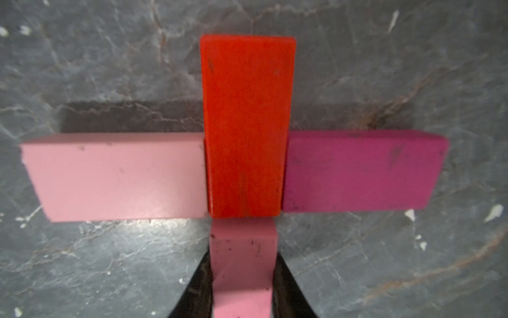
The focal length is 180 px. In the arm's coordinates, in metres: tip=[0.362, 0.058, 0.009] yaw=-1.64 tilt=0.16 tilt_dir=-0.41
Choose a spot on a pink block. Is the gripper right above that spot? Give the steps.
Pink block: pixel (99, 177)
Spot straight below the gripper: (245, 261)
Gap right in the image ≈ -0.052 m
Gap up in the image ≈ 0.053 m
Image right, in the arm's axes = (cos(yaw), sin(yaw)) = (cos(-1.64), sin(-1.64)) = (-0.069, -0.998)
Image up, in the arm's axes = (-sin(yaw), cos(yaw)) = (0.998, -0.069)
Move = gap right * image right + gap up * image up = -0.052 * (-0.069, -0.998) + 0.053 * (0.998, -0.069) = (0.056, 0.048) m
Goal = tip + move = (0.362, 0.058) + (0.056, 0.048) = (0.418, 0.106) m
Length of the move = sqrt(0.056^2 + 0.048^2) = 0.074 m
Lined up (within 0.02 m)? 0.074 >= 0.02, so no
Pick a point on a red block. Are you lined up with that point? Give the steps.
Red block: pixel (247, 65)
Spot straight below the gripper: (245, 261)
Gap right in the image ≈ -0.001 m
Gap up in the image ≈ 0.086 m
Image right, in the arm's axes = (cos(yaw), sin(yaw)) = (cos(-1.64), sin(-1.64)) = (-0.069, -0.998)
Image up, in the arm's axes = (-sin(yaw), cos(yaw)) = (0.998, -0.069)
Move = gap right * image right + gap up * image up = -0.001 * (-0.069, -0.998) + 0.086 * (0.998, -0.069) = (0.086, -0.005) m
Goal = tip + move = (0.362, 0.058) + (0.086, -0.005) = (0.448, 0.053) m
Length of the move = sqrt(0.086^2 + (-0.005)^2) = 0.086 m
Lined up (within 0.02 m)? 0.086 >= 0.02, so no
